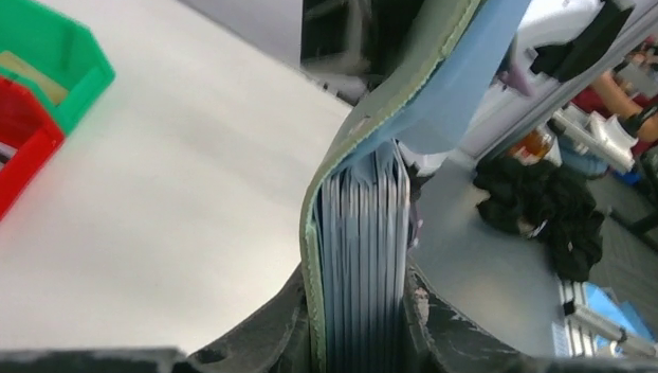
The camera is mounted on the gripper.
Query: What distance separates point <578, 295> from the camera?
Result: about 34.8 in
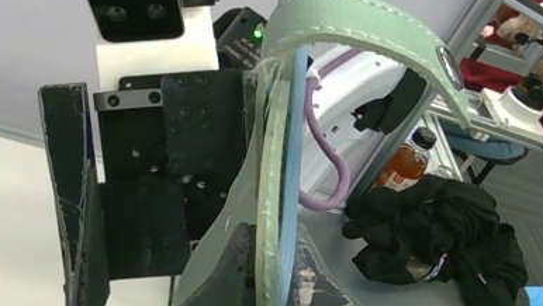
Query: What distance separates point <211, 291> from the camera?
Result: about 3.8 in
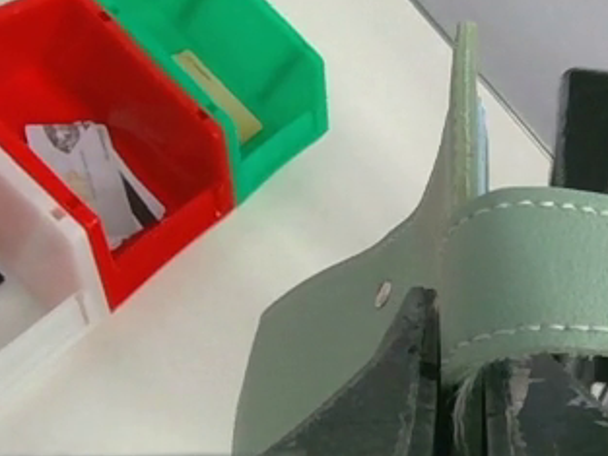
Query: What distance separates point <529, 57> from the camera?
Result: about 35.7 in
